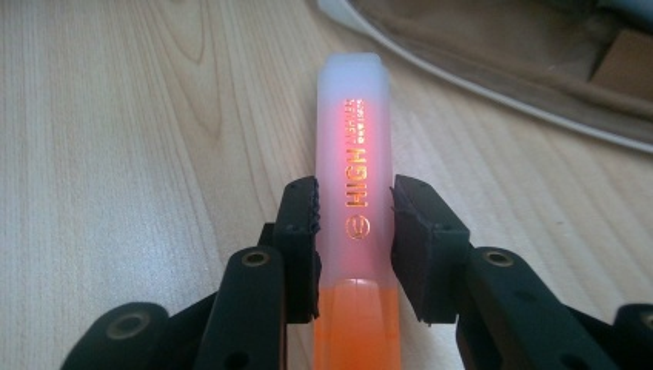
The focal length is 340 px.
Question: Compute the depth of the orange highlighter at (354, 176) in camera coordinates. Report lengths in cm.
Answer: 9.0cm

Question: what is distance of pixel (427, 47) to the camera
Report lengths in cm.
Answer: 13.9cm

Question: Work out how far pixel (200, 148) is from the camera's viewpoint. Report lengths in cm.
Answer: 13.5cm

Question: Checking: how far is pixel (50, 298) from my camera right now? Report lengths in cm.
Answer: 11.9cm

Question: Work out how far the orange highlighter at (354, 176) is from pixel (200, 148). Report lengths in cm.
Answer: 7.5cm

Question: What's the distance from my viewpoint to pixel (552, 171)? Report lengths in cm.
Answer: 12.3cm

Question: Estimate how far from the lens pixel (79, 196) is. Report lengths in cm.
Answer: 13.2cm

